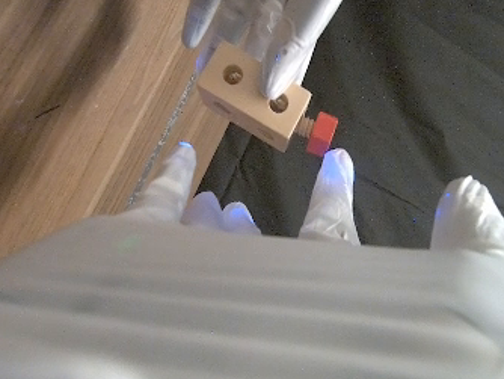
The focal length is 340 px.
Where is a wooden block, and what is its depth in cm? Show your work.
Pixel: (234, 98)
Edges: (205, 67), (296, 123)
Apparent size = √((296 − 205)² + (123 − 67)²) = 107 px
Physical size ≈ 6.1 cm
Distance = focal length × physical size / apparent size = 340 × 6.1 / 107 = 19.4 cm
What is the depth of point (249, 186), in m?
0.699
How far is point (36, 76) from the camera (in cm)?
21.9
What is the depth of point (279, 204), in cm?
70.0
